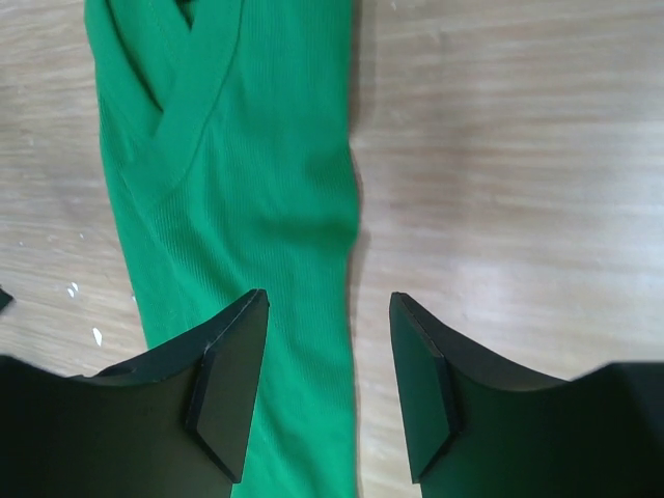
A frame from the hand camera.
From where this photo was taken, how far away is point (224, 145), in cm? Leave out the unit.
19.1
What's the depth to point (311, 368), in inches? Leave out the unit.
9.0
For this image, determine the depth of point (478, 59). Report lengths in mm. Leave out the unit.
154
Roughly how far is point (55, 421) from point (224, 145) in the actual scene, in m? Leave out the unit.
0.165
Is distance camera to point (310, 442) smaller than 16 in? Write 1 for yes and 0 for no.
1
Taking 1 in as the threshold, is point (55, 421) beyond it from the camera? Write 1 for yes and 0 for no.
1
